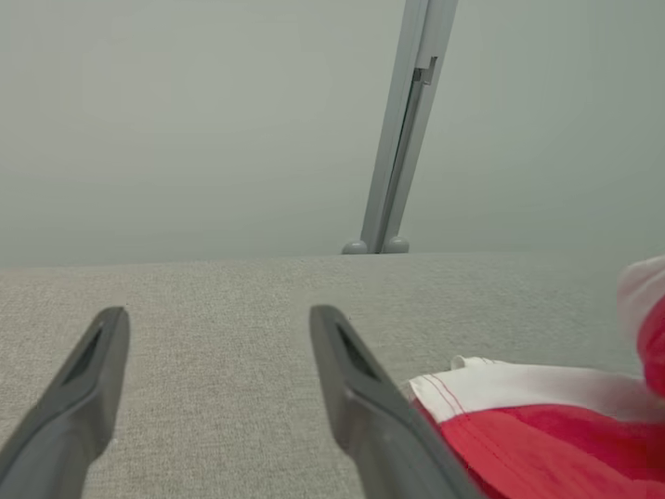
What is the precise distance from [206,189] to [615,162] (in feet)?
2.094

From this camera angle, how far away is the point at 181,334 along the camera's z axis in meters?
0.270

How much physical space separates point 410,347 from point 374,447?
22.2 centimetres

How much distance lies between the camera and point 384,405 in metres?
0.078

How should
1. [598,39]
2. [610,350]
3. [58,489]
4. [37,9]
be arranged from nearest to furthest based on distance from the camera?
1. [58,489]
2. [610,350]
3. [37,9]
4. [598,39]

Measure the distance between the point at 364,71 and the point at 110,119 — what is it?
1.100 ft

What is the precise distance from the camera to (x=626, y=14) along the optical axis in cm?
70.9

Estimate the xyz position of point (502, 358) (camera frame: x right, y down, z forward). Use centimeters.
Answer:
(10.1, 6.6, 29.6)

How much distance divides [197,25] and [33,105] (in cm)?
22.5

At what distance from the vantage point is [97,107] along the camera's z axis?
541 mm

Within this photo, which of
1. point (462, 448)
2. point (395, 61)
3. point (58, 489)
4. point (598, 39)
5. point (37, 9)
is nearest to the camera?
point (58, 489)

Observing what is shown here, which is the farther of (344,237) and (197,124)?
(344,237)

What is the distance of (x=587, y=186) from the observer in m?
0.825

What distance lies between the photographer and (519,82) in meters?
0.710

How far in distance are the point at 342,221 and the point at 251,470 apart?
54.7 centimetres

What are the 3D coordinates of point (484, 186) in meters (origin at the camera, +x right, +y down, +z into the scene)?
(0.227, -0.095, 0.773)

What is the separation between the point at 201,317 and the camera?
0.290 m

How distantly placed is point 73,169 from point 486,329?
527mm

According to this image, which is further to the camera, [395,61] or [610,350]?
[395,61]

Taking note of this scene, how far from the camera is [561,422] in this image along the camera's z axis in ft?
0.769

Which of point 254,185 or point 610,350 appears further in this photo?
point 254,185

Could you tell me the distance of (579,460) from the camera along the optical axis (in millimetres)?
213

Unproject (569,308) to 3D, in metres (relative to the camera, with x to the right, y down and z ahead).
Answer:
(0.169, 0.044, 0.367)
